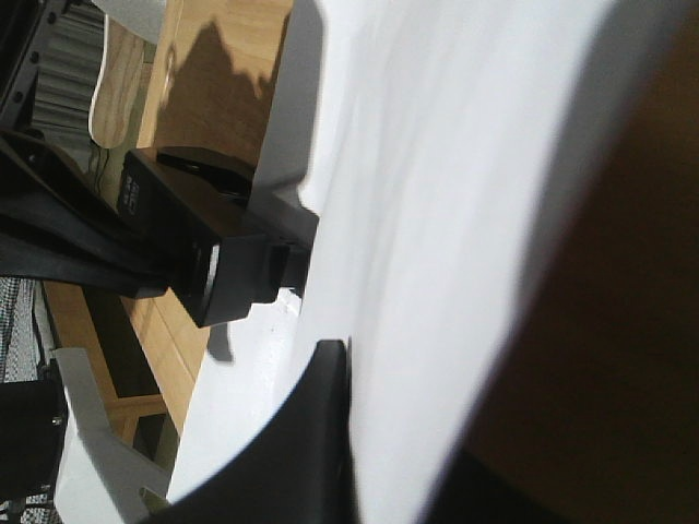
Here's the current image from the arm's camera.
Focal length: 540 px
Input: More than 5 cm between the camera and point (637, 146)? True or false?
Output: True
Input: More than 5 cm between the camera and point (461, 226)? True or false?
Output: True
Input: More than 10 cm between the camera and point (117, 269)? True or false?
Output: True
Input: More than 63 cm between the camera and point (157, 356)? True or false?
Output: False
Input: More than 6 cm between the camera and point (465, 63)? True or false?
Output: True
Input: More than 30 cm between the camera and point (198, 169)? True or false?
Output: False
